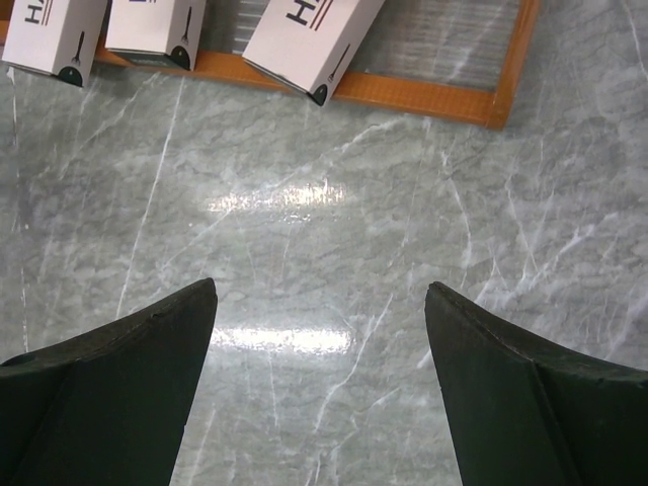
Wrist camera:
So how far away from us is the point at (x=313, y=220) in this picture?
0.317 m
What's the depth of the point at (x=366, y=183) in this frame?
0.303 m
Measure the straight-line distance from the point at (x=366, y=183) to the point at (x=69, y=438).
0.258 m
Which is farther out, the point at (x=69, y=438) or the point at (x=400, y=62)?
the point at (x=400, y=62)
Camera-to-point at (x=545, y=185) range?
0.267 m
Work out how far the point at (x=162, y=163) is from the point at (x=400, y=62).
0.223 m
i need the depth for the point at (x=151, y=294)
0.366 m
